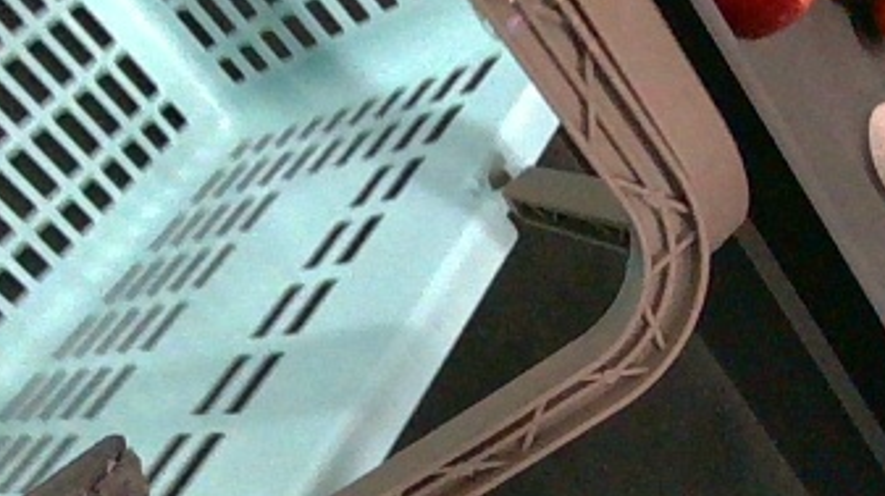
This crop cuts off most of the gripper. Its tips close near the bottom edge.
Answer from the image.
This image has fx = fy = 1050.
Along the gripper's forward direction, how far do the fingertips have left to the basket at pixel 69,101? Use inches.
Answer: 13.0 inches.
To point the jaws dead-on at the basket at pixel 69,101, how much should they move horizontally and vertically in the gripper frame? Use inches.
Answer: 6.7 inches to the left; 3.2 inches down.
